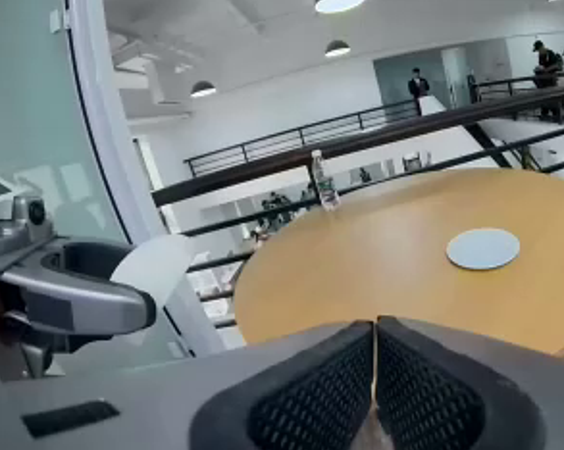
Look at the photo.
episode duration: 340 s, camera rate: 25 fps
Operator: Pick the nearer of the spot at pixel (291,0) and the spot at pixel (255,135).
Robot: Between the spot at pixel (291,0) and the spot at pixel (255,135), the one closer to the camera is the spot at pixel (291,0).
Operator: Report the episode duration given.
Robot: 340 s
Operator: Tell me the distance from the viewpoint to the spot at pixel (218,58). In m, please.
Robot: The photo places the spot at pixel (218,58) at a depth of 6.44m.
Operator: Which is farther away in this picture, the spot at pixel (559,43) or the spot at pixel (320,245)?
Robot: Of the spot at pixel (559,43) and the spot at pixel (320,245), the one with the larger depth is the spot at pixel (559,43).
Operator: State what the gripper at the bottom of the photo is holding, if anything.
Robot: The gripper's fingers appear closed together and aren't holding anything.
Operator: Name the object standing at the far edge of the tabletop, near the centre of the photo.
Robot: A clear plastic bottle
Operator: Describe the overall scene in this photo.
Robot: A robot gripper points toward a round wooden-topped table with a pale disc and a clear bottle on it. Behind the table, dark railings overlook a bright, white-walled indoor space with hanging lamps. A couple of people in dark clothes are visible in the upper right.
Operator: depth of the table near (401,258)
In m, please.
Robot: The camera is separated from the table near (401,258) by 0.64m.
